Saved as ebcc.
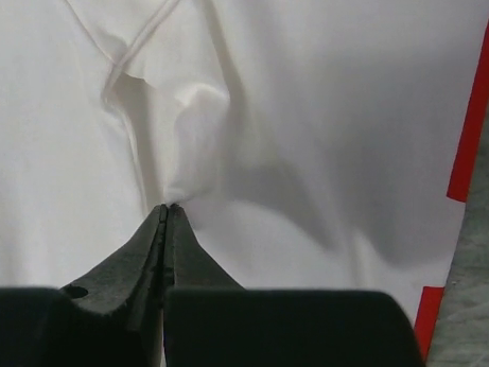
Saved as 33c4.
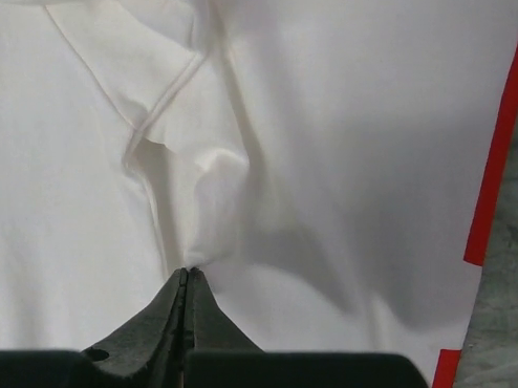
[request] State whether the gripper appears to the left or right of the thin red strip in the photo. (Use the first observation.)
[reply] left
